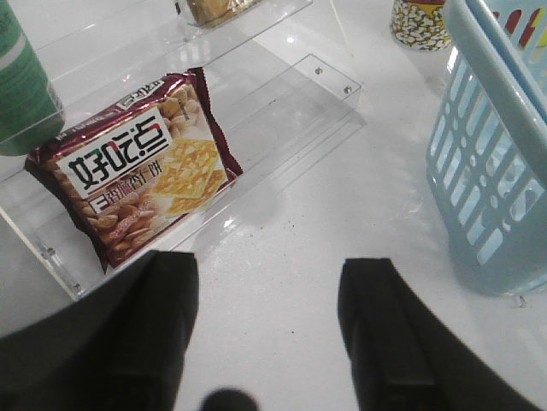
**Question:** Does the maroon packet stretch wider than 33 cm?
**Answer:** No.

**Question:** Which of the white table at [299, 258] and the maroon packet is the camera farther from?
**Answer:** The white table.

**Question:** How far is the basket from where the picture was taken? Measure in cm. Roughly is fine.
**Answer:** Roughly 31 cm.

